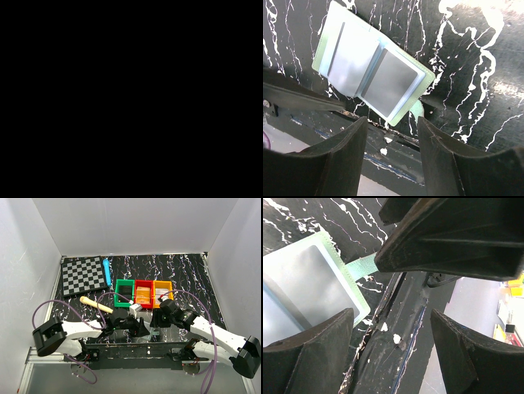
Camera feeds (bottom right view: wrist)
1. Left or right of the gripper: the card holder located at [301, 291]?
Left.
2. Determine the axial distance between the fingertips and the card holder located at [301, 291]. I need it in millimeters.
16 millimeters.
